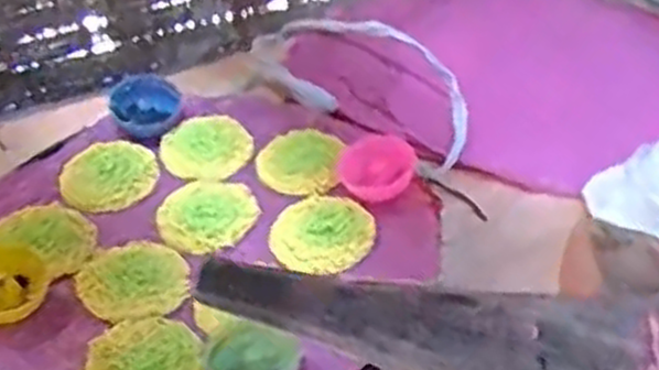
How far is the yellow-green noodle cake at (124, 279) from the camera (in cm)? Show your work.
Opposite edges: (74, 289), (189, 271)
True size ≈ 8.6 cm
Size in the image = √((189 - 74)² + (289 - 271)²) = 116 px
Focal length ≈ 860 px
Distance from the camera = focal length · true size / size in the image = 860 · 8.6 / 116 = 63.8 cm
